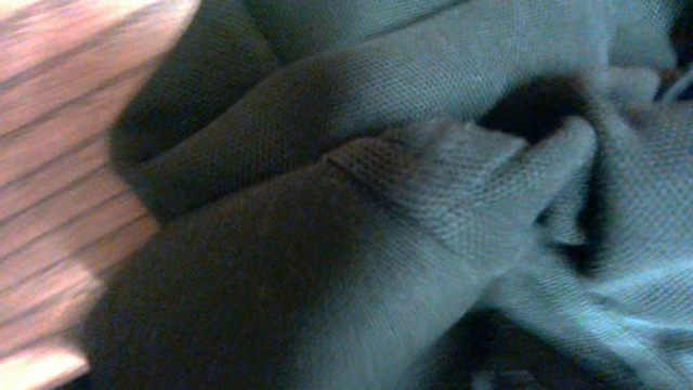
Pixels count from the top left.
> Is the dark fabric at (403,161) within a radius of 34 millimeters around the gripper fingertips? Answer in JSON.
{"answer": false}
